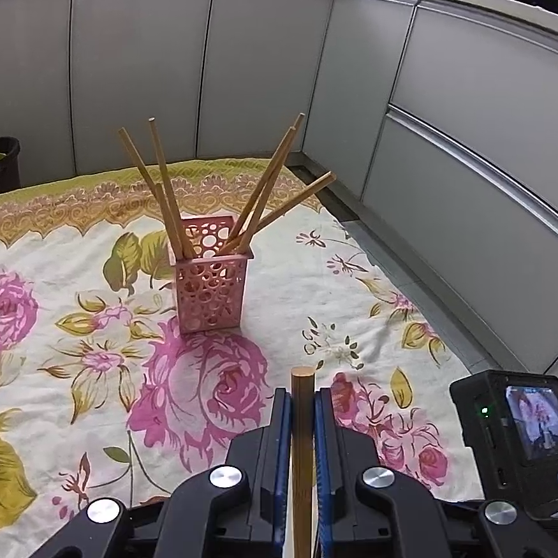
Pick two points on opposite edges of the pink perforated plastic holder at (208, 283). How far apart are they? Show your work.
Actual size ≈ 11.9 cm
Edge pixels: (208, 216), (219, 328)
Size in pixels = √((219 - 208)² + (328 - 216)²) = 113 px
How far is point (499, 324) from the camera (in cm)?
83.6
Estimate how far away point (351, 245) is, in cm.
58.4
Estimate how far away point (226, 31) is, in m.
0.95
